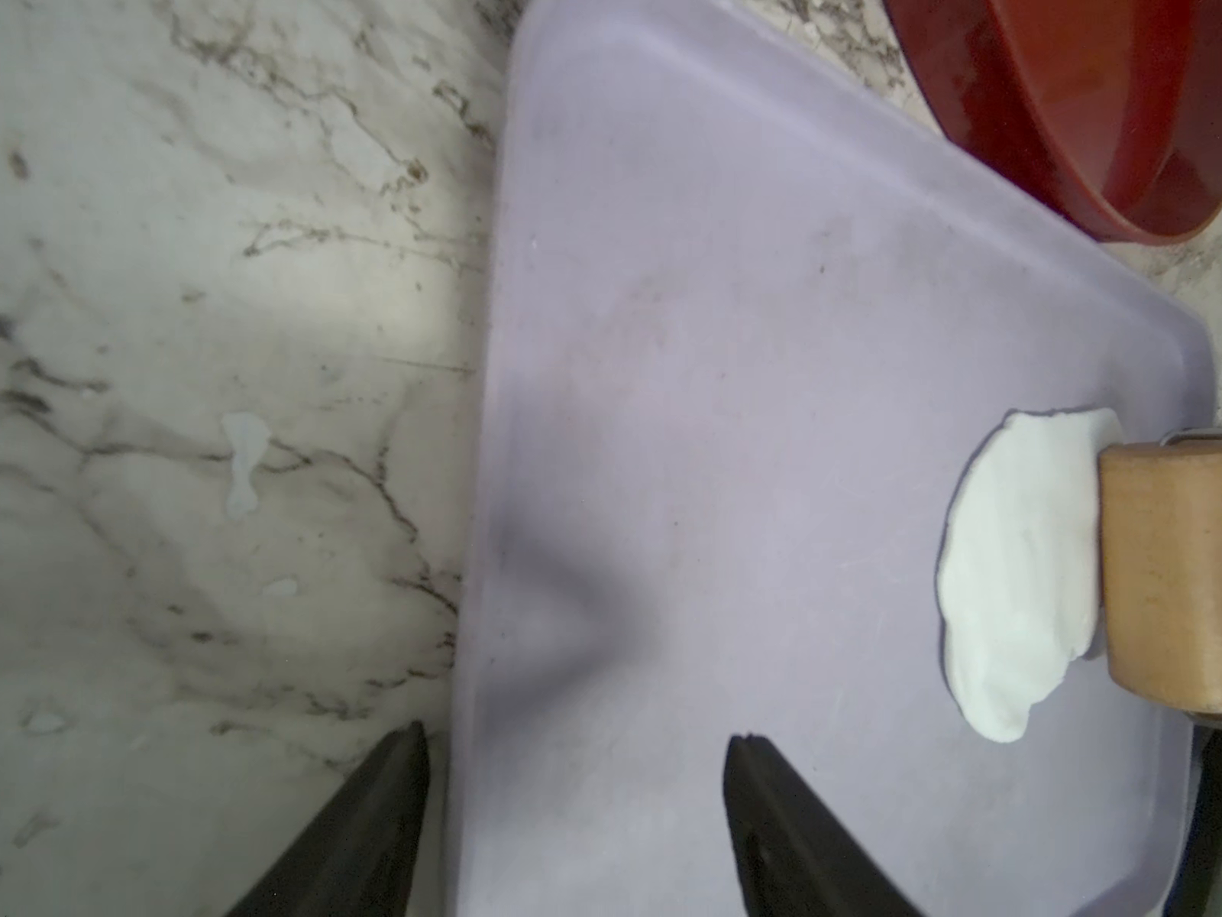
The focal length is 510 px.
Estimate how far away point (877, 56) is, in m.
0.154
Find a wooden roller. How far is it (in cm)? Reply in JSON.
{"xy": [1174, 491], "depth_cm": 19.8}
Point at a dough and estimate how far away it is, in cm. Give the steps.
Pixel: (1021, 539)
Edge pixels: (996, 741), (1042, 415)
Apparent span = √((1042 − 996)² + (741 − 415)²) = 329 px
Real span ≈ 11.6 cm
Depth = focal length × real span / apparent span = 510 × 11.6 / 329 = 18.0 cm
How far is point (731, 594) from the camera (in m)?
0.130
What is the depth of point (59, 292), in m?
0.074
